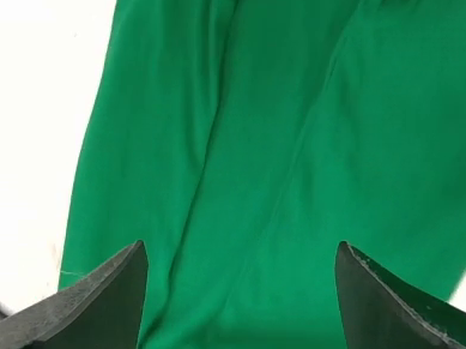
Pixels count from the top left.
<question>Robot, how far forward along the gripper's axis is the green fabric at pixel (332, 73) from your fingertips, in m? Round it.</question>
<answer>0.11 m</answer>
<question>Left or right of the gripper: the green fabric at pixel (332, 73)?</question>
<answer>right</answer>
